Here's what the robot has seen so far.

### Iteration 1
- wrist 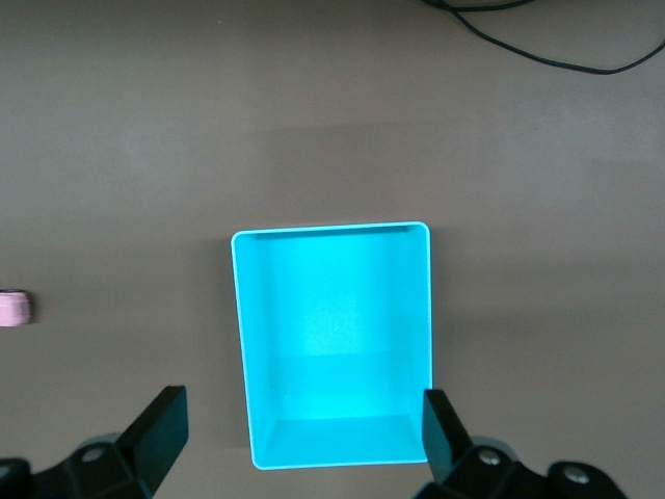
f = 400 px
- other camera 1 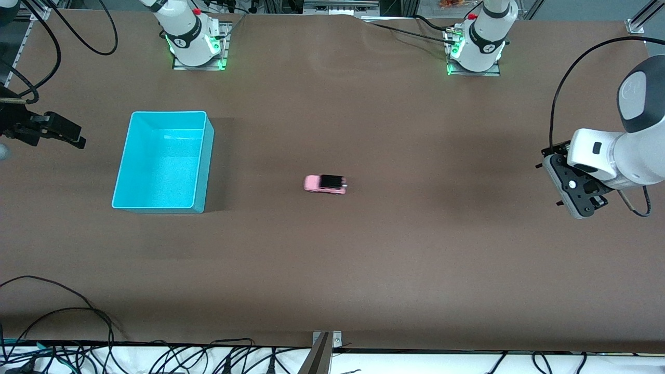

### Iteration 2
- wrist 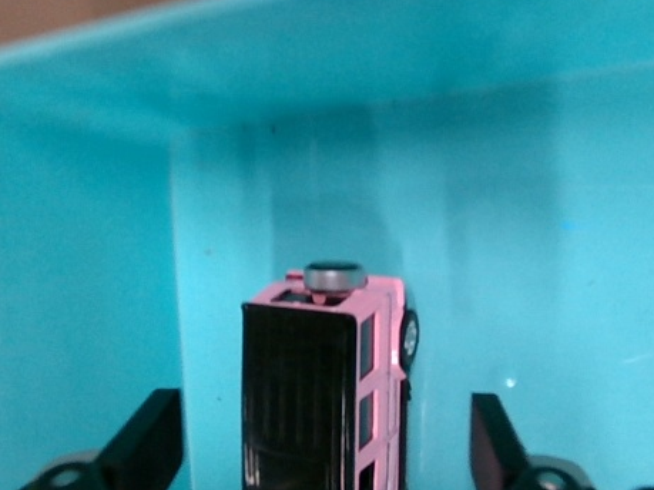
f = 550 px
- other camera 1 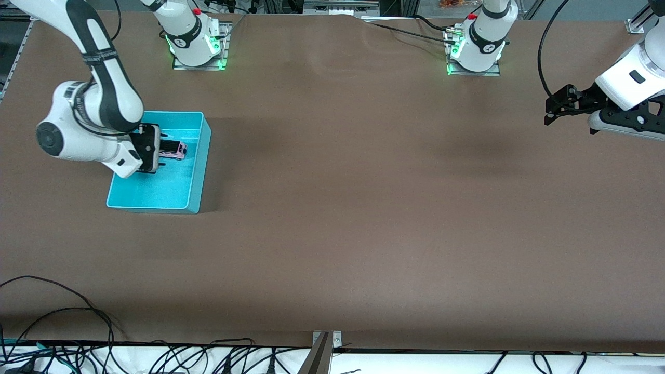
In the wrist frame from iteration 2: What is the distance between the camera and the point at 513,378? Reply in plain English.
About 0.202 m.
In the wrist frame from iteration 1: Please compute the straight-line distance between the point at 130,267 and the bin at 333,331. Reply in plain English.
About 0.310 m, straight-line.
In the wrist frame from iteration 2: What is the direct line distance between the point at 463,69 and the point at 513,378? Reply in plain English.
Somewhere around 0.114 m.
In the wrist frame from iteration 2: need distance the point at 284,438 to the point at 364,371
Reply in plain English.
My estimate is 0.034 m.
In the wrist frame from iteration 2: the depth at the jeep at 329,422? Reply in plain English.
Depth: 0.176 m.
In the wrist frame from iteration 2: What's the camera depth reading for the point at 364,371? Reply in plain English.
About 0.179 m.
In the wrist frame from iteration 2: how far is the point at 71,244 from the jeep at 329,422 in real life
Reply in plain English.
0.118 m
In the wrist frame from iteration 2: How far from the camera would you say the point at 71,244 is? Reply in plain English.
Its depth is about 0.214 m.
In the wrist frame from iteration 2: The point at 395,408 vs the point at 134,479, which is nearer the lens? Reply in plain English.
The point at 134,479.
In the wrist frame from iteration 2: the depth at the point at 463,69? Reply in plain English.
That's 0.186 m.
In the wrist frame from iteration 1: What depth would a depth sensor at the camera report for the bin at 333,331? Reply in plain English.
Depth: 0.588 m.
